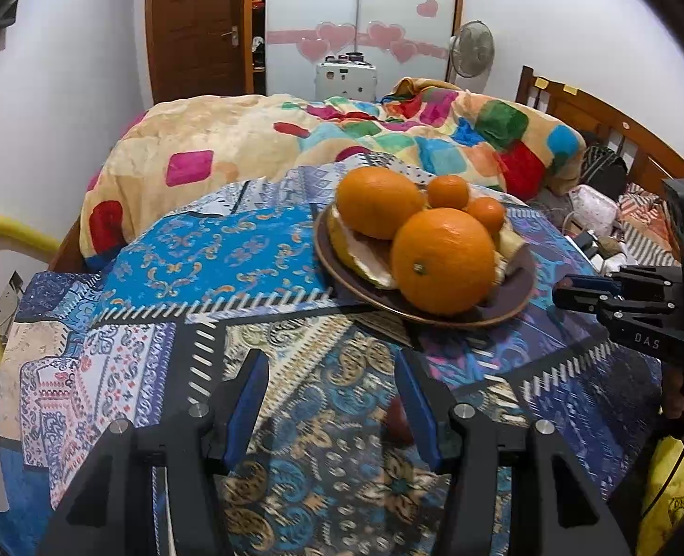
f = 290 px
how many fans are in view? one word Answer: One
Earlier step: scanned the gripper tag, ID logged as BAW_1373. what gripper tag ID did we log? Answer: The logged gripper tag ID is BAW_1373.
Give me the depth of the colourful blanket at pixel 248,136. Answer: 492 millimeters.
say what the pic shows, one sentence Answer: A plate of orange fruit sits on a patchwork-patterned cover in a bedroom, with black gripper fingers in the foreground.
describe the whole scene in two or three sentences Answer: A dark plate holding round orange fruit rests on a patterned cover, with a small dark reddish object lying nearer the camera between two gripper fingers. Another black gripper-like device reaches in from the right. Behind are a bunched-up multicoloured blanket, a wooden headboard, a fan, a brown door and white cupboard doors with pink hearts.
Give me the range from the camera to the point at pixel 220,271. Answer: 218 millimeters.
